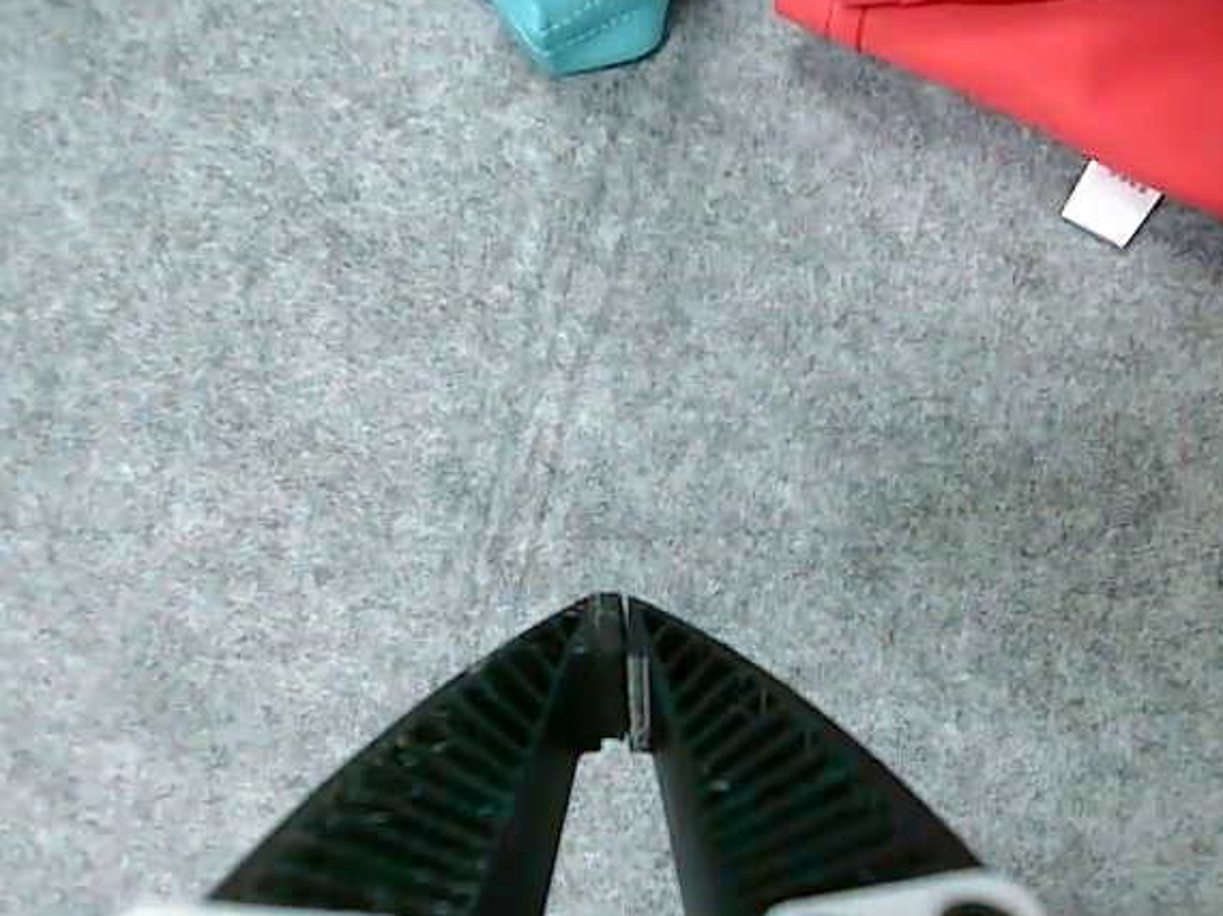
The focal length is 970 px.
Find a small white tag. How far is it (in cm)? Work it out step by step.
Pixel: (1108, 204)
Endpoints: (1076, 187), (1145, 223)
Size in the image = sqrt((1145 - 1076)^2 + (223 - 187)^2) = 78 px
Physical size: about 1.5 cm
Depth = focal length * physical size / size in the image = 970 * 1.5 / 78 = 18.7 cm
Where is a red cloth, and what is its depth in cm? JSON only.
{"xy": [1213, 78], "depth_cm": 17.6}
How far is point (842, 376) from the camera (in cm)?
20.1
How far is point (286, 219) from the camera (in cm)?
20.8
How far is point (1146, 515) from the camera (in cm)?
19.7
